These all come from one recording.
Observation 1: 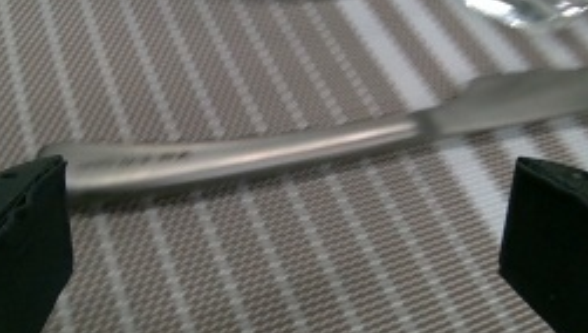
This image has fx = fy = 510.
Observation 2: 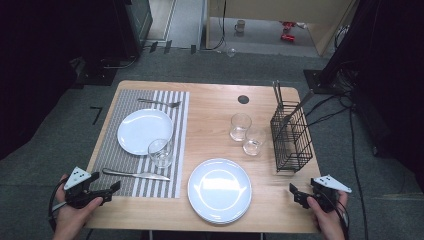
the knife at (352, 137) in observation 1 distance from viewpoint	15 cm
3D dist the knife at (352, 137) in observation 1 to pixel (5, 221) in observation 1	10 cm
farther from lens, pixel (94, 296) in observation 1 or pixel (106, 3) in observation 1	pixel (106, 3) in observation 1
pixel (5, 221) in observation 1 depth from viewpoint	7 cm
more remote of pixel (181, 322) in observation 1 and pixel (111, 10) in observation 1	pixel (111, 10) in observation 1
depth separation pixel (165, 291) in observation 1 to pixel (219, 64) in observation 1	4 cm
